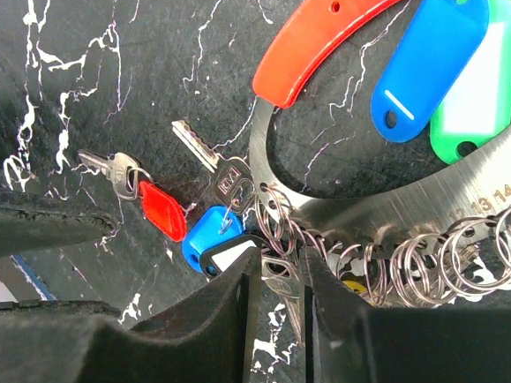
If the bare silver key @ [114, 166] were picked up and set down at the red handle @ [329, 15], it would have traveled across the image to the right.
direction to move the red-tagged key @ [163, 212] to reach the red handle @ [329, 15], left or right: right
Toward the bare silver key @ [114, 166], the red handle @ [329, 15] must move in the image in this vertical direction: down.
Relative to the red handle @ [329, 15], the red-tagged key @ [163, 212] in camera depth is farther.
Pushing the bare silver key @ [114, 166] to the red handle @ [329, 15] moves it, in depth from the camera, closer
Sliding the red-tagged key @ [163, 212] over to the red handle @ [329, 15] would move it in the image in this vertical direction: up.
